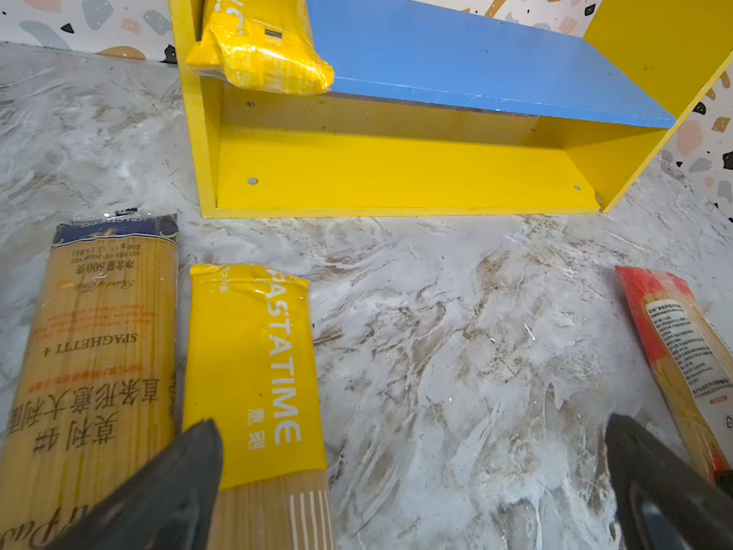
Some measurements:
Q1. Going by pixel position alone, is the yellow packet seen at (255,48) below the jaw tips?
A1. No.

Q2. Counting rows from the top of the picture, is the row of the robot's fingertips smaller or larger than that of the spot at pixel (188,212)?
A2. The row number is larger for the robot's fingertips.

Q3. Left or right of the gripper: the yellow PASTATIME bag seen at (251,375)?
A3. From what I can see, left.

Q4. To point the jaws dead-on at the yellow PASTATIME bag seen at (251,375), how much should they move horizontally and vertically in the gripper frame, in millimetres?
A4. Move 103 millimetres left and 101 millimetres down.

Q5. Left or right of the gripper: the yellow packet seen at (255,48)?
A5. From what I can see, left.

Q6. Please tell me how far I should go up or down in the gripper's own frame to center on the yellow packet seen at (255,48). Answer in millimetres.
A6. Shift 74 millimetres up.

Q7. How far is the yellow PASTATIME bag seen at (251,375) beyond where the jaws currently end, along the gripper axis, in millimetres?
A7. 119 millimetres or so.

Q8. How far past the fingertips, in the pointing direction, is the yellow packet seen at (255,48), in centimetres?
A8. 18.5 centimetres forward.

